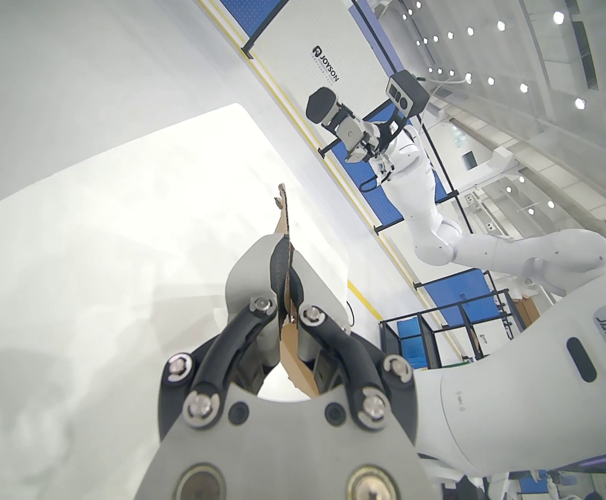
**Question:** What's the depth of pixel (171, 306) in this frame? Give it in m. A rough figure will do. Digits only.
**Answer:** 0.3

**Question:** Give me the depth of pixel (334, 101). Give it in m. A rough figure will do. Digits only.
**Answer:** 0.4

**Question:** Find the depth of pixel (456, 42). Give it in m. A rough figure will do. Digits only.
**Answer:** 4.2

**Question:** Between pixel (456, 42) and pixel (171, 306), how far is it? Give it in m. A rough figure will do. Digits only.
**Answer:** 6.9

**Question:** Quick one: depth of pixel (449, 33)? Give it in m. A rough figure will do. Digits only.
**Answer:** 4.2

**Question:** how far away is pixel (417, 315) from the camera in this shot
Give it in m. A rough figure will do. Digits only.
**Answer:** 2.1

